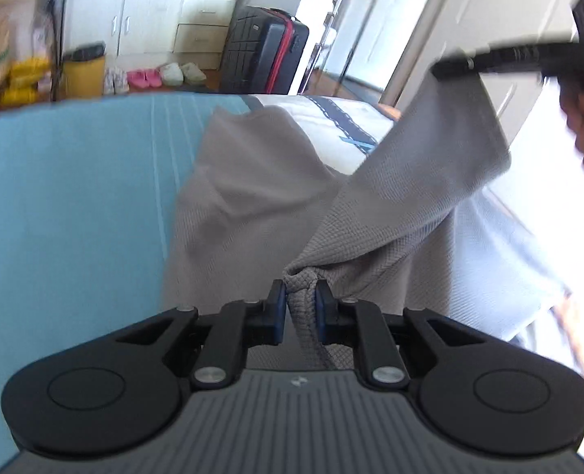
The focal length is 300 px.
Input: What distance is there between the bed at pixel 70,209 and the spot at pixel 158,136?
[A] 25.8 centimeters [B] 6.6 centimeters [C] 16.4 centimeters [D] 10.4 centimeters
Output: [C] 16.4 centimeters
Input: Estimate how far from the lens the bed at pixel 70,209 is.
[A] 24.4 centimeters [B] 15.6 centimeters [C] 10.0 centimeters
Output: [A] 24.4 centimeters
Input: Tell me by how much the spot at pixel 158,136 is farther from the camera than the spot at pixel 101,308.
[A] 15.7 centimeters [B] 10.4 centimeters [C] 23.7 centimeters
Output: [A] 15.7 centimeters
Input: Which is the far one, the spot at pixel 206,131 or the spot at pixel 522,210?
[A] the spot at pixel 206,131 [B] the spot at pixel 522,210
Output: [B] the spot at pixel 522,210
